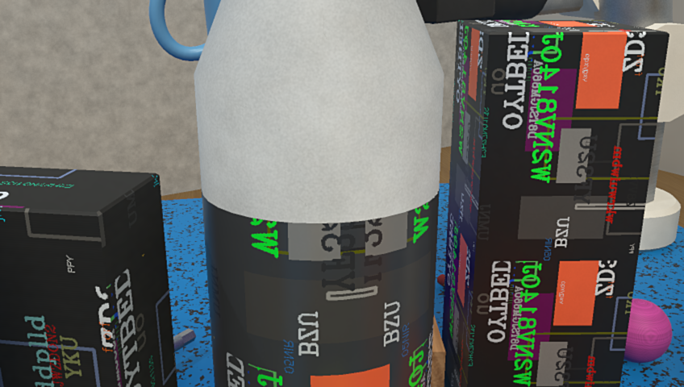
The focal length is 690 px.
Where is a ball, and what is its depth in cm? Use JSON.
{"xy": [647, 332], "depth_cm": 37.8}
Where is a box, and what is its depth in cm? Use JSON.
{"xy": [547, 198], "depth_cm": 27.8}
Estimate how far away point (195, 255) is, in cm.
54.9
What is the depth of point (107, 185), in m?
0.198
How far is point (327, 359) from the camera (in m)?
0.200
